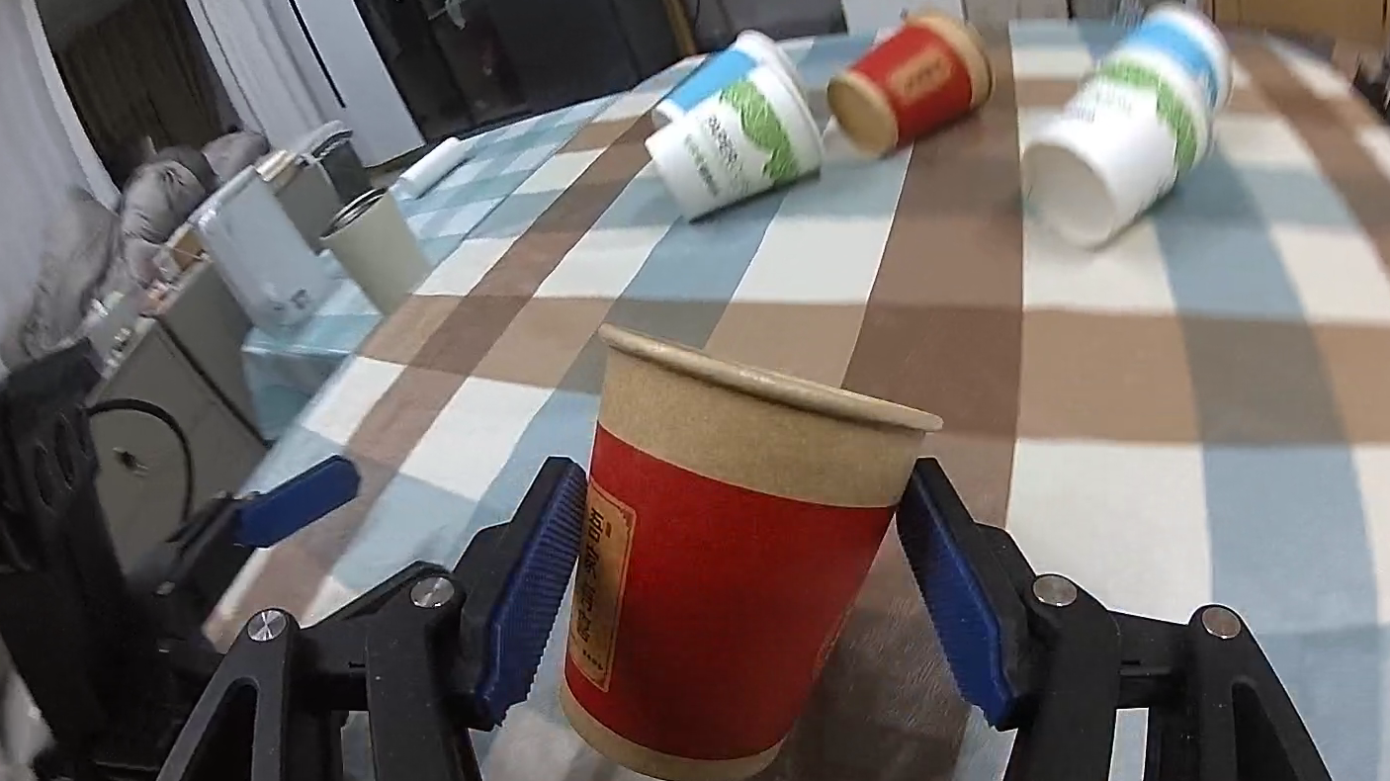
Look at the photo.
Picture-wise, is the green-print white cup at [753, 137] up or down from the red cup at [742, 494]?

Up.

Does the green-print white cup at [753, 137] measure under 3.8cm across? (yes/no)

No.

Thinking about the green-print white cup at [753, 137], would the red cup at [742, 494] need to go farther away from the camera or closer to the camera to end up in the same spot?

Farther.

